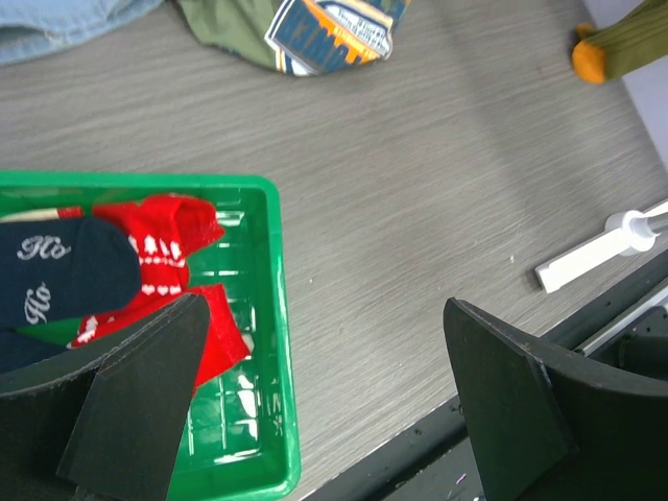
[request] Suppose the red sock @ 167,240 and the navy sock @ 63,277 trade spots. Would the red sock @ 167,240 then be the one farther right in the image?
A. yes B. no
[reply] B. no
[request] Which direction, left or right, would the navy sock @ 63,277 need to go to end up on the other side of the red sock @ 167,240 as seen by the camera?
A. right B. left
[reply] A. right
